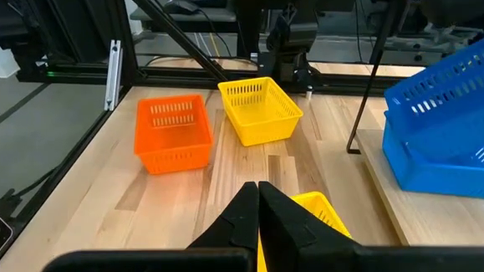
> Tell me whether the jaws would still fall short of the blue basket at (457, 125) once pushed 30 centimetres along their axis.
no
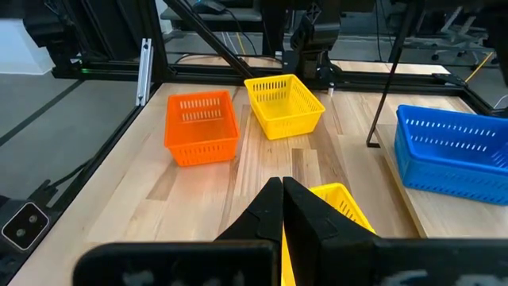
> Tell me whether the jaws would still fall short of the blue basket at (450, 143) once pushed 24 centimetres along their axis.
yes
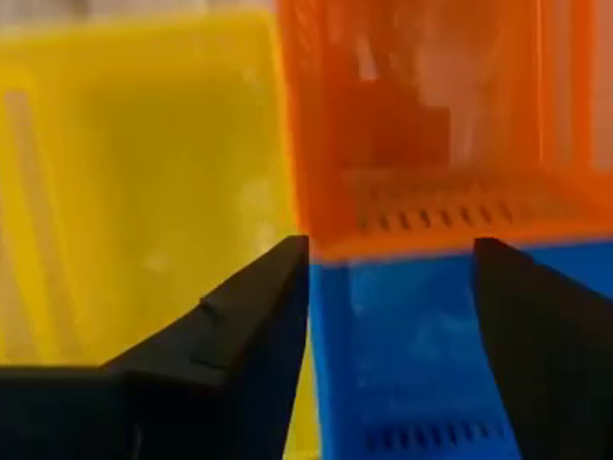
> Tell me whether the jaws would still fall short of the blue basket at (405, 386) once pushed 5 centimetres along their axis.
yes
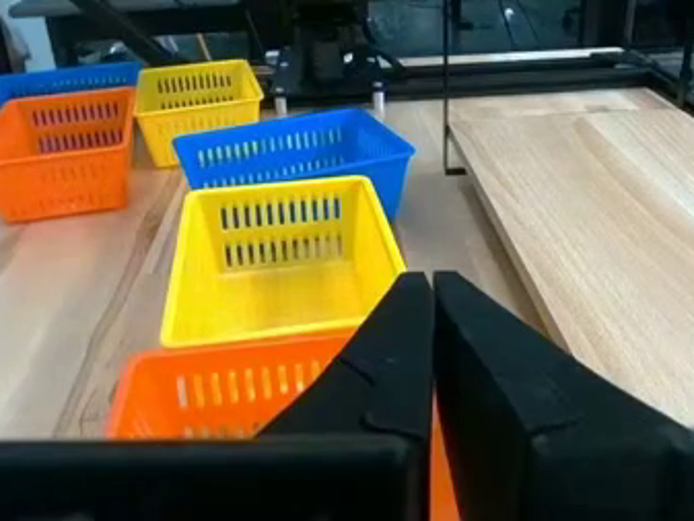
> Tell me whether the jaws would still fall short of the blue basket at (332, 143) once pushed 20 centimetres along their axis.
yes
